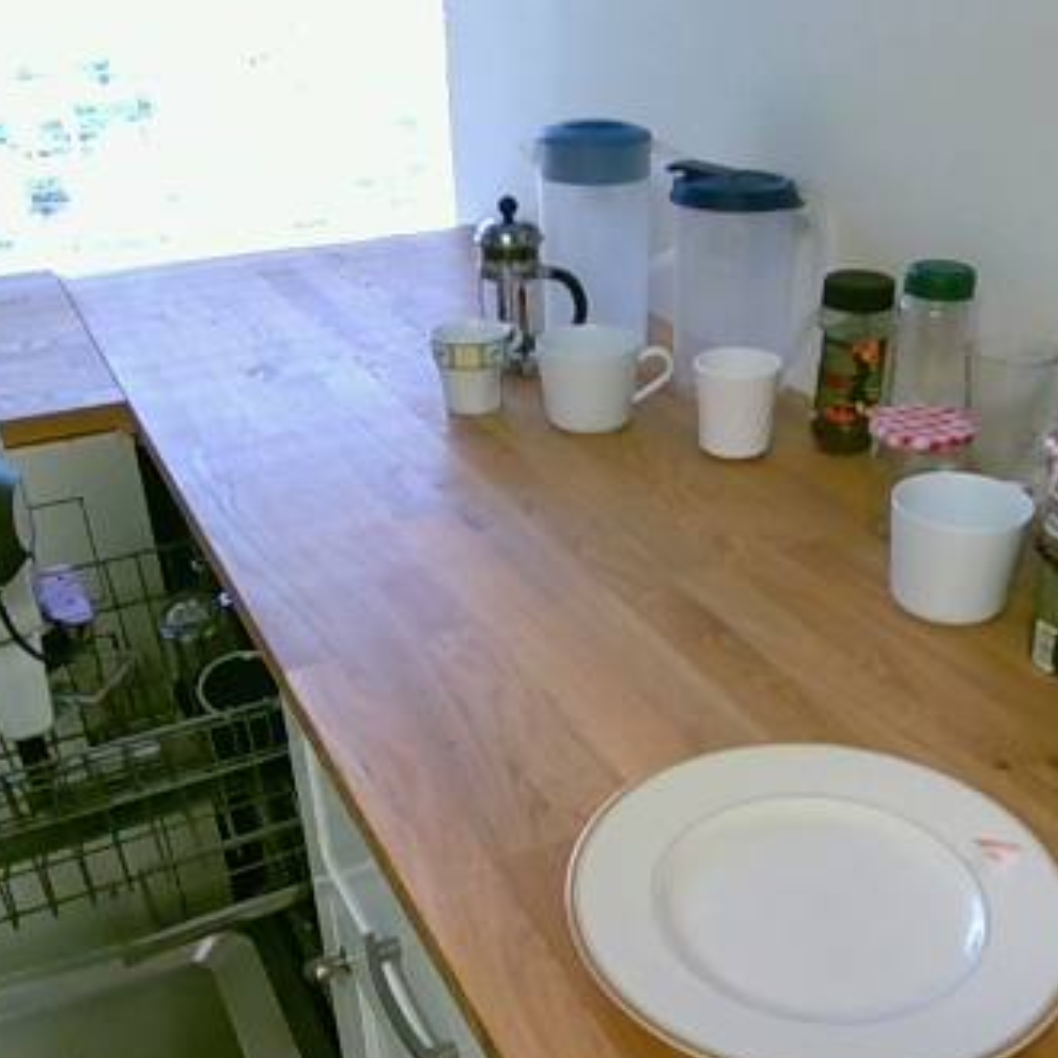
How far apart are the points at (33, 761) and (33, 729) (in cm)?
12.3
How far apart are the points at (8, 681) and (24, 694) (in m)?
0.015
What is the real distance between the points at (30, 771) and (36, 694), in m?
0.152
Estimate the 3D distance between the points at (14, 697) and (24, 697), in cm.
0.7
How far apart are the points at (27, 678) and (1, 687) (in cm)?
1.9
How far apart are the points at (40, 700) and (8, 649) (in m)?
0.045
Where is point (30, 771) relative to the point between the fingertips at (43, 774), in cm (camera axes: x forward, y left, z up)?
-1.8, 0.3, 0.4
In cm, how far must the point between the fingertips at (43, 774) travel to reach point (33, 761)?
2.6
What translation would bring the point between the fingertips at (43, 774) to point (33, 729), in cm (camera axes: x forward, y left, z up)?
-13.0, -5.4, 4.3
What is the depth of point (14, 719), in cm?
93.0
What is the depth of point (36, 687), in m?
0.929
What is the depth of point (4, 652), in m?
0.917
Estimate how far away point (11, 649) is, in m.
0.920
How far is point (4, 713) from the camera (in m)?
0.925
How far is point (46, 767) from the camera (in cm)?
105.9
